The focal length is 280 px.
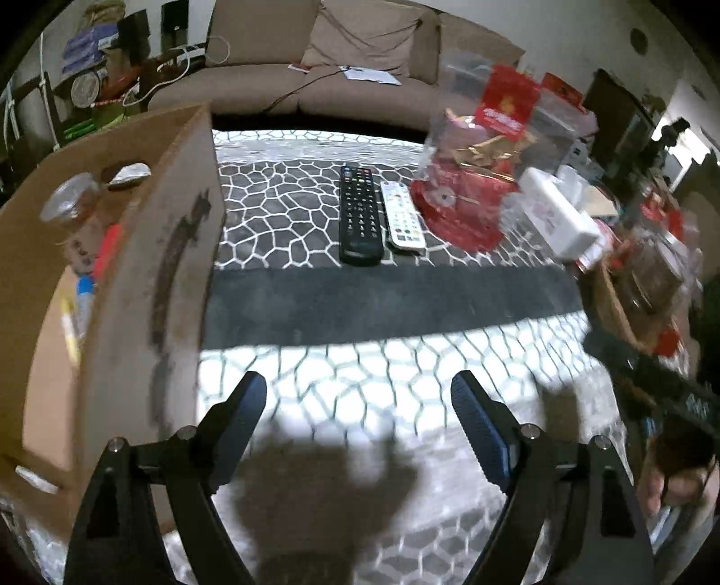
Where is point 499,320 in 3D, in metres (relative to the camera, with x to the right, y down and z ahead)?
(0.163, 0.022, 0.294)

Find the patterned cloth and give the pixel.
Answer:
(288, 216)

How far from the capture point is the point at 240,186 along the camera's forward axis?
0.354 m

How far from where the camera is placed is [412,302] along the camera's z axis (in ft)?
0.951

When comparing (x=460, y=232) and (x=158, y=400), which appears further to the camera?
(x=460, y=232)

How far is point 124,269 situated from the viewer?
0.329 ft

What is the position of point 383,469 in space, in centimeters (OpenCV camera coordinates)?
(1.9, 13.3, 19.3)

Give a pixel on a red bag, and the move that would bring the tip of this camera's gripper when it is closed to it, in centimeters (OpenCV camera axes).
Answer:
(472, 180), offset (13.7, -18.2, 16.2)

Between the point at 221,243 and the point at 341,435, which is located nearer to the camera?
the point at 341,435

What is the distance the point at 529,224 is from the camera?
409 millimetres

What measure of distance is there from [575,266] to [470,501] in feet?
1.461

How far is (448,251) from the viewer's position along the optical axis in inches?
13.56

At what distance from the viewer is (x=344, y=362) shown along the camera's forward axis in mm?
240

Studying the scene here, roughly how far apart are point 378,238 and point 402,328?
11.2 cm

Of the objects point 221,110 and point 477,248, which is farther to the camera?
point 221,110

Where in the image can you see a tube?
(83, 288)

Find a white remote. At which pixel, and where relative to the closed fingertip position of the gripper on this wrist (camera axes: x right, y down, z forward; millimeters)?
(400,216), offset (54, -147, 218)

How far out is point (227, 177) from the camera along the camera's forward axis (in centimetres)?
36.2

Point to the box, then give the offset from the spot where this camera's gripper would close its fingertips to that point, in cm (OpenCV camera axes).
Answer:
(180, 252), offset (-13.4, -7.2, 4.4)

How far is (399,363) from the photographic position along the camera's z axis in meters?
0.249

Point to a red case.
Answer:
(110, 245)

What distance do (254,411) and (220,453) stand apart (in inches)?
1.16

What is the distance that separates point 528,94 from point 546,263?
262mm
